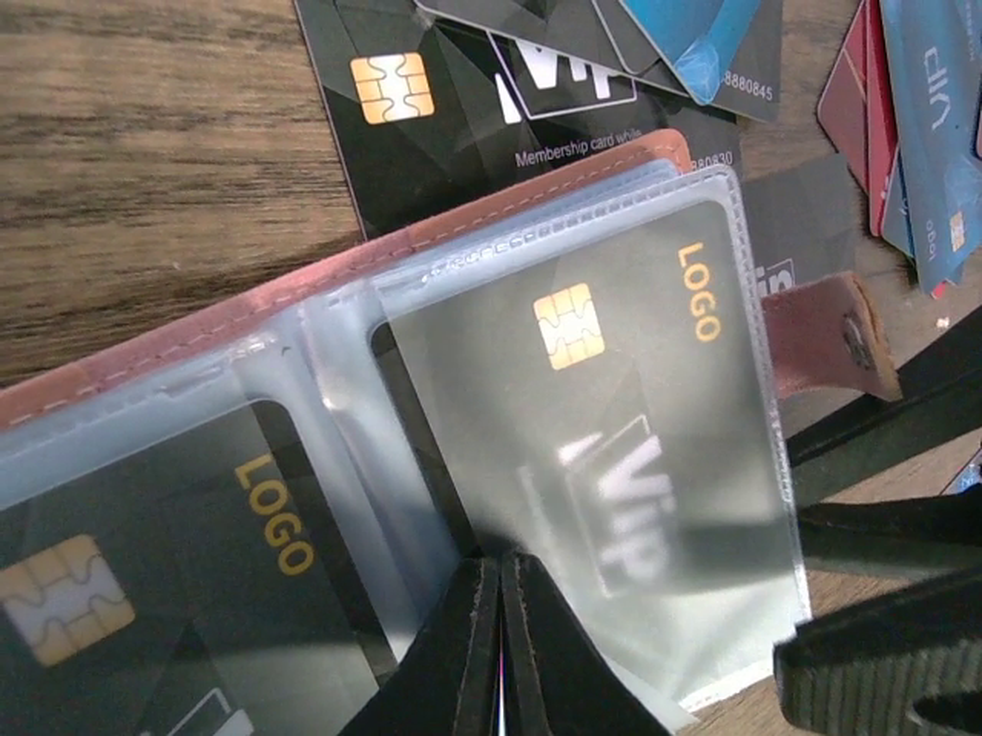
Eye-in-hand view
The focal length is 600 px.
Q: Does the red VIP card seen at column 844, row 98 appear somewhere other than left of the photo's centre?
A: Yes
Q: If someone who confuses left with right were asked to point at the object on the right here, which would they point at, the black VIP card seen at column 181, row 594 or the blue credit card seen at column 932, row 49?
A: The black VIP card
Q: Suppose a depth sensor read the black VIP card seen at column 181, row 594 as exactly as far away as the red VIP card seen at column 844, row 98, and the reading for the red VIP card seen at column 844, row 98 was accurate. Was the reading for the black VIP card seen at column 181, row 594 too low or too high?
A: Too high
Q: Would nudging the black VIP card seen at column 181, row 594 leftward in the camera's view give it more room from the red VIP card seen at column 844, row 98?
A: Yes
